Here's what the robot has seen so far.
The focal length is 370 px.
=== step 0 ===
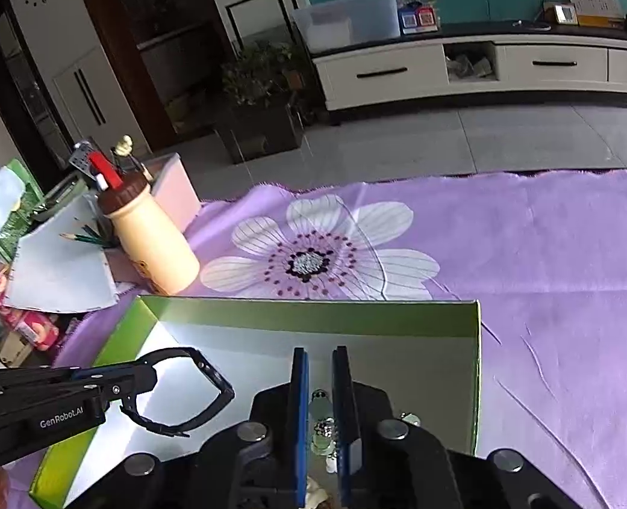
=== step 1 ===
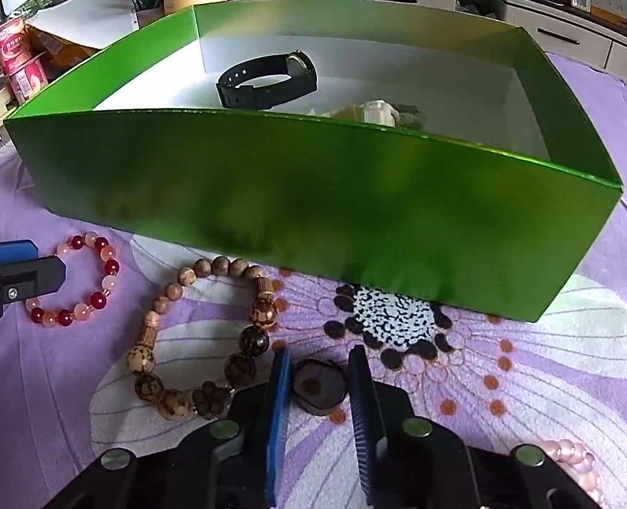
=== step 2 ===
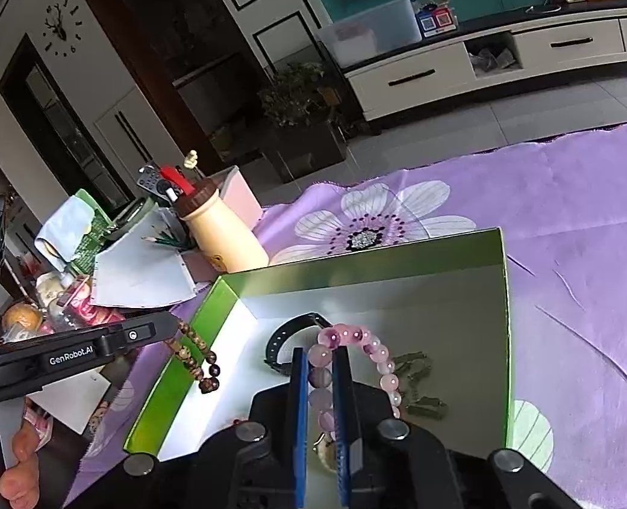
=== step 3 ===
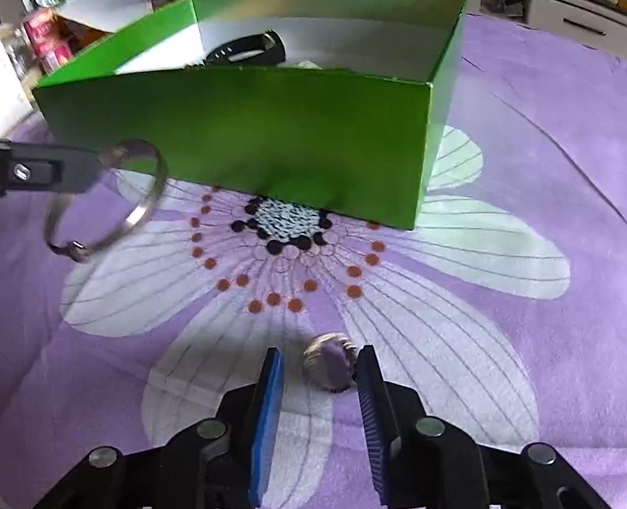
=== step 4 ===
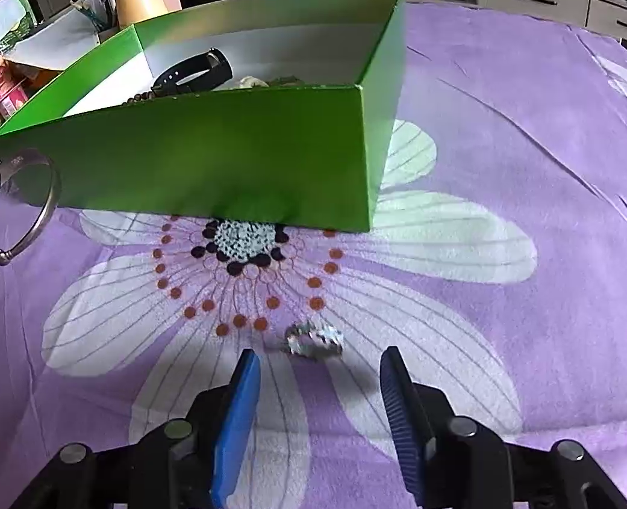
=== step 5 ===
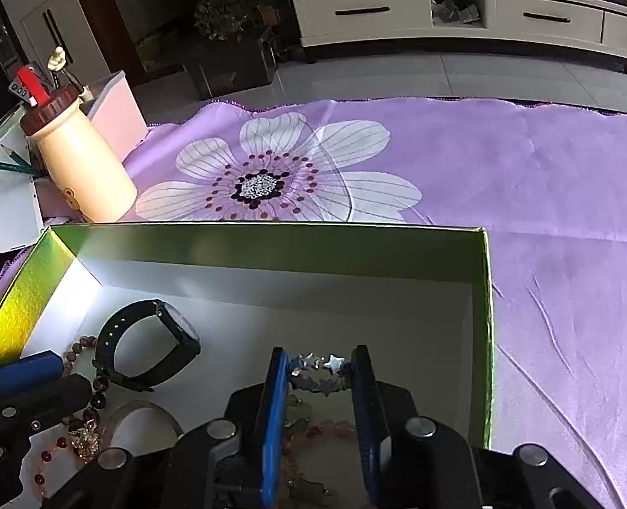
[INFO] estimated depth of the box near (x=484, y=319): 11.4 centimetres
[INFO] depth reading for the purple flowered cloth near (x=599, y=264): 18.9 centimetres
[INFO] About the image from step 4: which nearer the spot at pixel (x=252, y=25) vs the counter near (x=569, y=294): the counter near (x=569, y=294)
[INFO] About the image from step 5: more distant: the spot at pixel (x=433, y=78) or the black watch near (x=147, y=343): the spot at pixel (x=433, y=78)
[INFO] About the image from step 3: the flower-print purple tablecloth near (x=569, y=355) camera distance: 12.0 centimetres
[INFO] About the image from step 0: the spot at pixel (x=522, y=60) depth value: 131.9 centimetres
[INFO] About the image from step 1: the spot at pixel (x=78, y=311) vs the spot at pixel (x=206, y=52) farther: the spot at pixel (x=206, y=52)
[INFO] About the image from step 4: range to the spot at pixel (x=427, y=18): 38.0 centimetres
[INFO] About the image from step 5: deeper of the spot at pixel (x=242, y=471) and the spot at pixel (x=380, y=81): the spot at pixel (x=380, y=81)
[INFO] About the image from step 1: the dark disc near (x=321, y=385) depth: 12.4 centimetres
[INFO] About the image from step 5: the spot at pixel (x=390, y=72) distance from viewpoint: 141.0 centimetres
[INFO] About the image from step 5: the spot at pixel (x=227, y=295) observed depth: 22.3 centimetres
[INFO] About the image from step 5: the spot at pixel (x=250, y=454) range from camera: 7.1 centimetres
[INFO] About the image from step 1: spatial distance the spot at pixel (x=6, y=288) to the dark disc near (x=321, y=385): 14.2 centimetres
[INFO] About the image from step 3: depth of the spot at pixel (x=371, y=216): 16.9 centimetres
